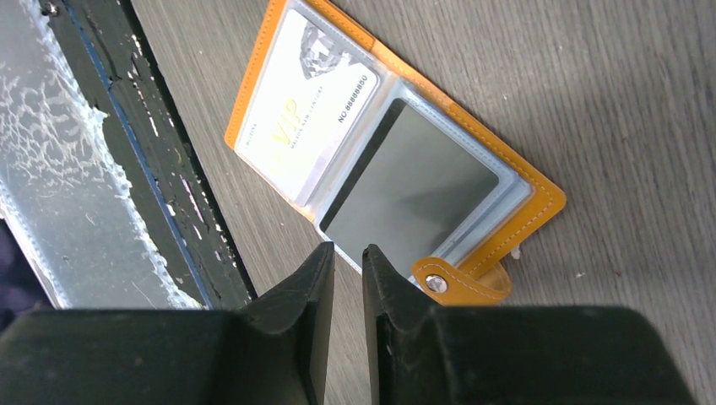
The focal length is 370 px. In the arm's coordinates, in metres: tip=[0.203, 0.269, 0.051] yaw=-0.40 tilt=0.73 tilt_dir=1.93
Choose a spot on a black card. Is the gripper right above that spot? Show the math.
Black card: pixel (404, 191)
Going straight down, the gripper lands at: (383, 223)
Error right in the picture ~ 0.011 m
Error up in the picture ~ 0.019 m
Picture right, in the arm's axes = (cos(yaw), sin(yaw)) = (cos(-0.40), sin(-0.40)) = (0.921, -0.389)
Picture up, in the arm's axes = (-sin(yaw), cos(yaw)) = (0.389, 0.921)
Move = error right * picture right + error up * picture up = 0.011 * (0.921, -0.389) + 0.019 * (0.389, 0.921) = (0.018, 0.013) m
New position = tip + move = (0.203, 0.269) + (0.018, 0.013) = (0.221, 0.282) m
Length of the move = sqrt(0.018**2 + 0.013**2) = 0.022 m
Lined up (within 0.02 m)? 0.022 >= 0.02, so no
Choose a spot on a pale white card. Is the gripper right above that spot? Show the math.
Pale white card: pixel (304, 110)
Going straight down, the gripper lands at: (383, 223)
Error right in the picture ~ -0.045 m
Error up in the picture ~ 0.050 m
Picture right, in the arm's axes = (cos(yaw), sin(yaw)) = (cos(-0.40), sin(-0.40)) = (0.921, -0.389)
Picture up, in the arm's axes = (-sin(yaw), cos(yaw)) = (0.389, 0.921)
Move = error right * picture right + error up * picture up = -0.045 * (0.921, -0.389) + 0.050 * (0.389, 0.921) = (-0.022, 0.064) m
New position = tip + move = (0.203, 0.269) + (-0.022, 0.064) = (0.181, 0.333) m
Length of the move = sqrt((-0.022)**2 + 0.064**2) = 0.068 m
Lined up (within 0.02 m)? 0.068 >= 0.02, so no
